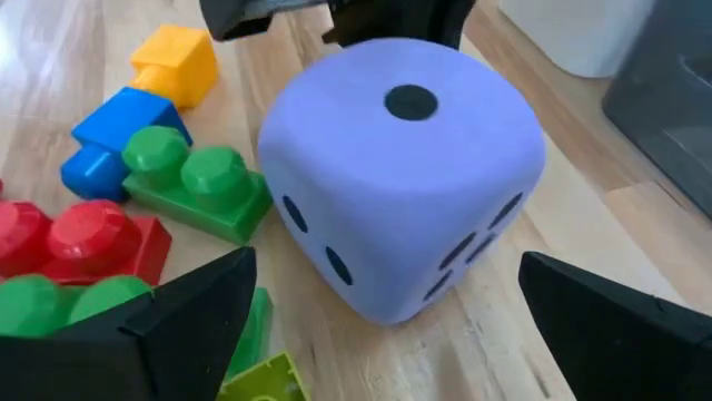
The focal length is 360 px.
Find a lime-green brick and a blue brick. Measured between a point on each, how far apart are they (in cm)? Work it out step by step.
Lime-green brick: pixel (198, 185), depth ≈ 14.9 cm
Blue brick: pixel (95, 172), depth ≈ 16.4 cm
Difference in the image plane ≈ 5.5 cm
Depth difference = 16.4 − 14.9 = 1.5 cm
Total distance = √(difference in the image plane² + depth difference²) = √(5.5² + 1.5²) = 5.7 cm
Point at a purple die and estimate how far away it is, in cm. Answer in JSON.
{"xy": [402, 149], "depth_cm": 10.1}
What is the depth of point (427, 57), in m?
0.127
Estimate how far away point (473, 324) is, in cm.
15.4
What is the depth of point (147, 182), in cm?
16.2
